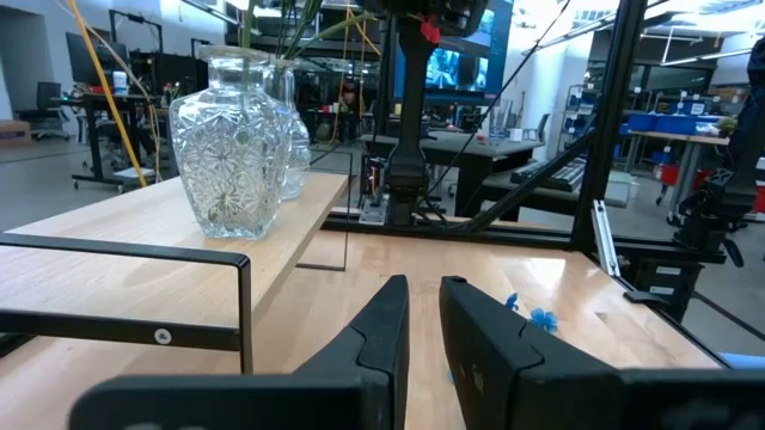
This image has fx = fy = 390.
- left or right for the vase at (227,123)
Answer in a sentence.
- In this image, the vase at (227,123) sits on the gripper's left.
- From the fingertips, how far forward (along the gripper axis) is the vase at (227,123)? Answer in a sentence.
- Measured along the approach axis, the fingertips are short of the vase at (227,123) by 15.3 cm.
